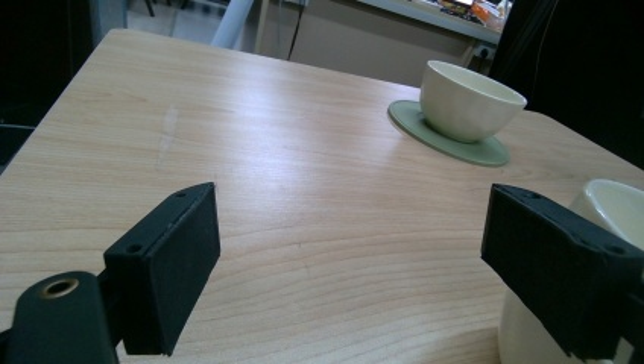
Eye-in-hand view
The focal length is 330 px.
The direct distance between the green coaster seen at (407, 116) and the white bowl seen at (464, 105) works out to 3 inches.
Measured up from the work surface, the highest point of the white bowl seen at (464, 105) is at 3 inches.
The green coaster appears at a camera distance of 16 inches.
